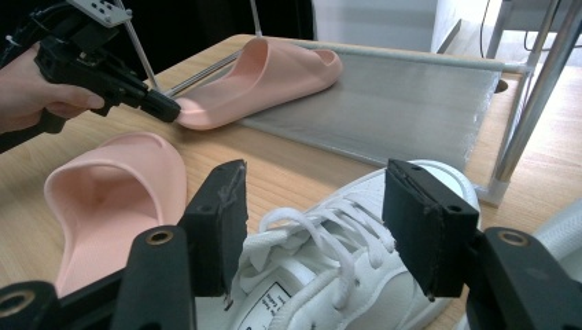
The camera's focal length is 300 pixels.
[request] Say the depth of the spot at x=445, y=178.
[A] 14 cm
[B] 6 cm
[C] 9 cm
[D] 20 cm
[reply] D
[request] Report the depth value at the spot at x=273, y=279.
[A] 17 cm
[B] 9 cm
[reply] A
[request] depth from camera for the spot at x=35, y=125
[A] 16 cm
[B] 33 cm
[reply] B
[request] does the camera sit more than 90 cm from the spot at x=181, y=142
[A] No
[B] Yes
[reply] A
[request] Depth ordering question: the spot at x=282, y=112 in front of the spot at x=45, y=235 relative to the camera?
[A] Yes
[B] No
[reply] B
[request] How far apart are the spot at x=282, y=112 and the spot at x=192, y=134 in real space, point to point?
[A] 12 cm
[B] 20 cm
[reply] A
